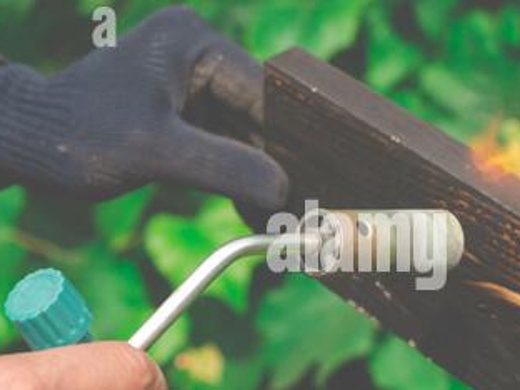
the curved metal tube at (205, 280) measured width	0.9 centimeters
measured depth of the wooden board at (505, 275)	100.8 centimeters
